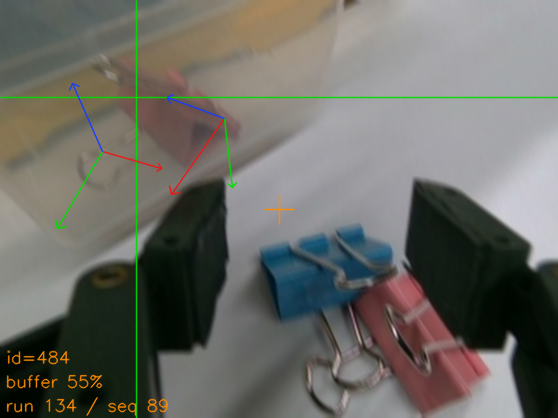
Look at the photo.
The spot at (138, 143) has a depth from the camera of 11.1 centimeters.
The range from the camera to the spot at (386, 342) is 12.6 centimeters.
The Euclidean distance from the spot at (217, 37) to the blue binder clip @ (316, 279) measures 8.0 centimeters.
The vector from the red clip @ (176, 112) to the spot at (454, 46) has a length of 19.7 centimeters.
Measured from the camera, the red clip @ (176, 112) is 11.3 centimeters away.
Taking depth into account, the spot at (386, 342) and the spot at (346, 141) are 9.7 centimeters apart.
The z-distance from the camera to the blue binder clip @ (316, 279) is 12.7 centimeters.
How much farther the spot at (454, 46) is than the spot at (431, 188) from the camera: 13.6 centimeters.
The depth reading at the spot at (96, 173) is 10.8 centimeters.
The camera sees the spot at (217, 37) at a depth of 10.2 centimeters.
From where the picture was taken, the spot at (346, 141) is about 18.3 centimeters away.
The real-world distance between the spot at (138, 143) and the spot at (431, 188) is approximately 8.2 centimeters.
